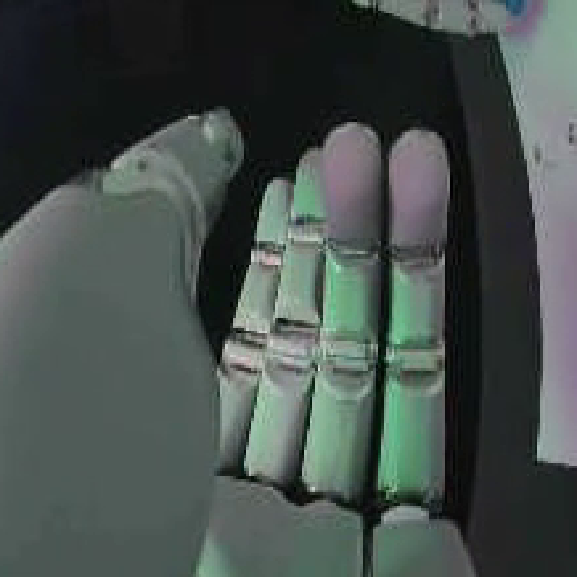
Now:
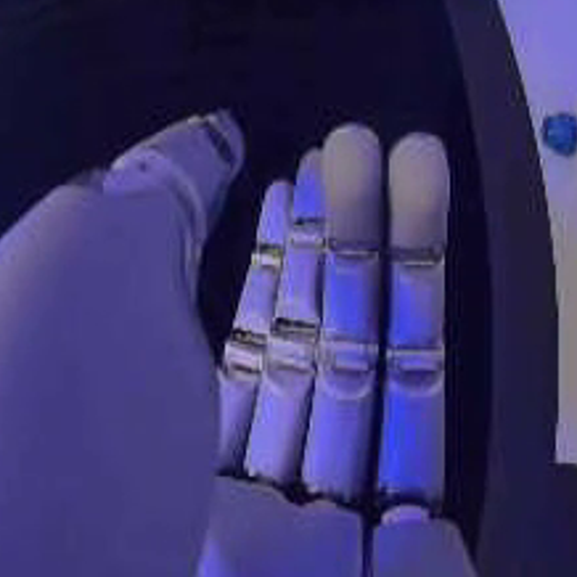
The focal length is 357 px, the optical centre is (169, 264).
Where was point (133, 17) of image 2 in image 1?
[135, 18]
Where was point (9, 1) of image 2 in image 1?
[11, 0]
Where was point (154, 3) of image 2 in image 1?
[156, 5]
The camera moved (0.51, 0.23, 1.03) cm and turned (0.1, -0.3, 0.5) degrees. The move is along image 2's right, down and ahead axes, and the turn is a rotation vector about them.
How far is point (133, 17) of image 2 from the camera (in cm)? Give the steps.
Match in image 1: (135, 18)
Lens distortion: too large to triangulate
Estimated depth ≈ 94.2 cm
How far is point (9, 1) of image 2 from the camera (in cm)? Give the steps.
Match in image 1: (11, 0)
Lens distortion: too large to triangulate
Estimated depth ≈ 130.2 cm
